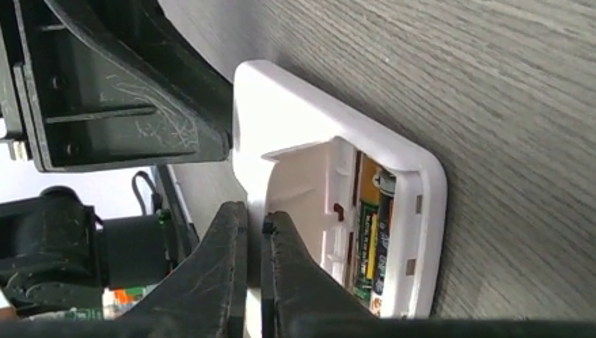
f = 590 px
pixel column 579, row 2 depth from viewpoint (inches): 4
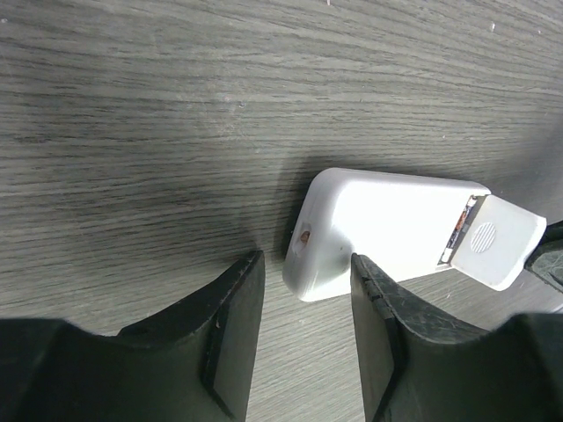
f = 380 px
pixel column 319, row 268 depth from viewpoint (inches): 6
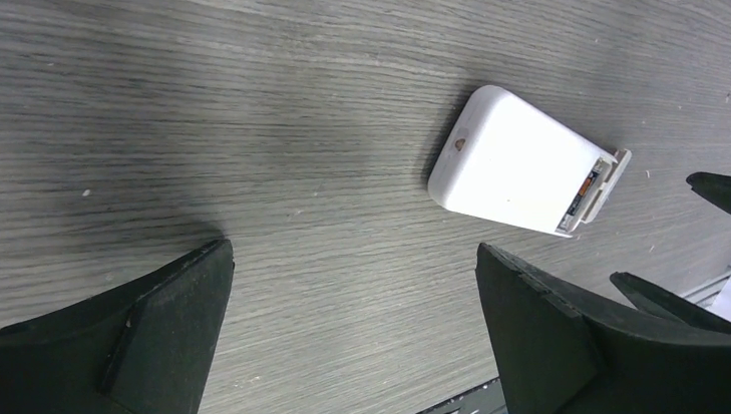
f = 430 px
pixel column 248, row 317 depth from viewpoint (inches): 7
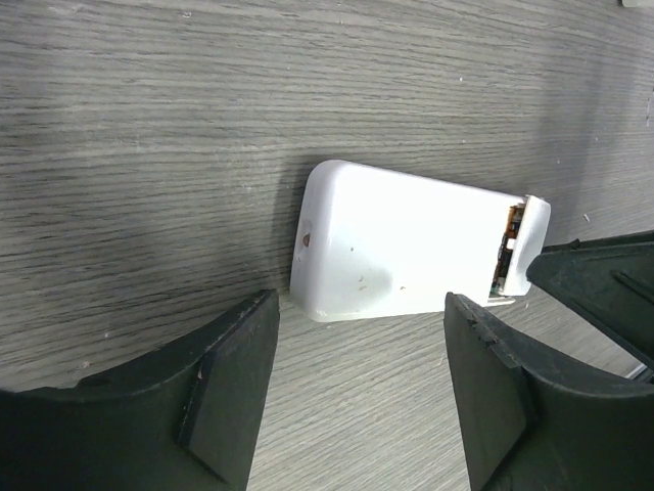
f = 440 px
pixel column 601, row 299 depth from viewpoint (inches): 7
